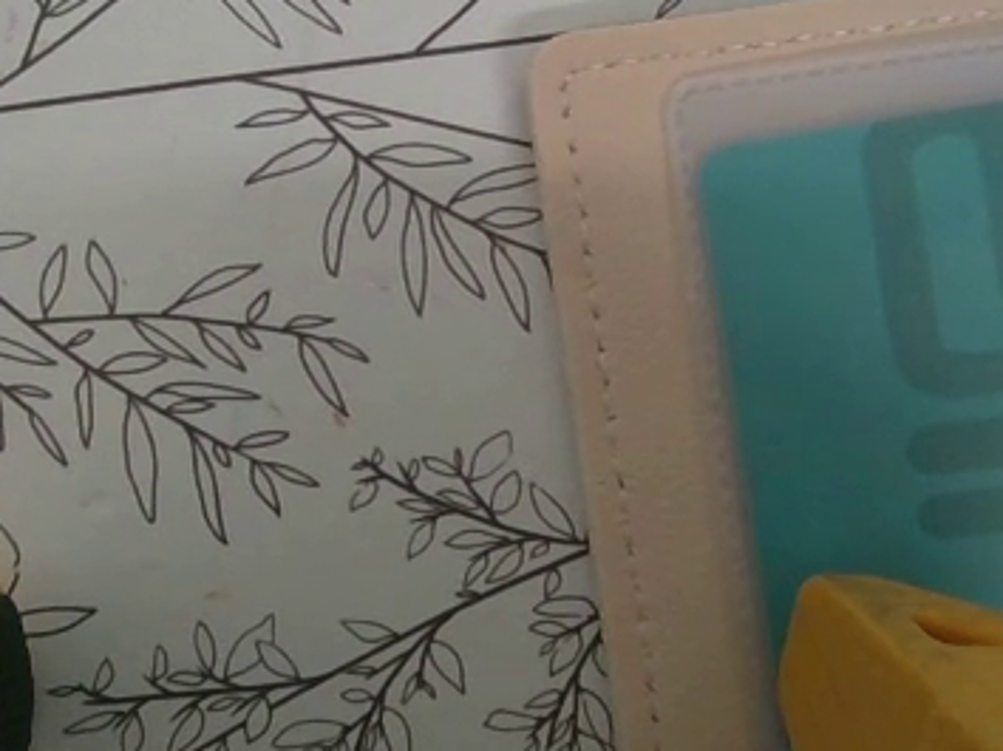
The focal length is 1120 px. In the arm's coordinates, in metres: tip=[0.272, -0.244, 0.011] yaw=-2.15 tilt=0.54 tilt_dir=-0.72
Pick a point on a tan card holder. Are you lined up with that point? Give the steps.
Tan card holder: at (616, 395)
Spot straight below the gripper: (400, 623)
Error right in the image ≈ 0.019 m
Error up in the image ≈ 0.020 m
Image right, in the arm's axes = (cos(yaw), sin(yaw)) = (cos(-2.15), sin(-2.15)) = (-0.547, -0.837)
Image up, in the arm's axes = (-sin(yaw), cos(yaw)) = (0.837, -0.547)
Move = error right · image right + error up · image up = 0.019 · (-0.547, -0.837) + 0.020 · (0.837, -0.547) = (0.006, -0.027) m
Goal = tip + move = (0.272, -0.244) + (0.006, -0.027) = (0.278, -0.271) m
Length of the move = √(0.006² + (-0.027)²) = 0.028 m
Lined up (within 0.02 m)? 0.028 ≥ 0.02, so no
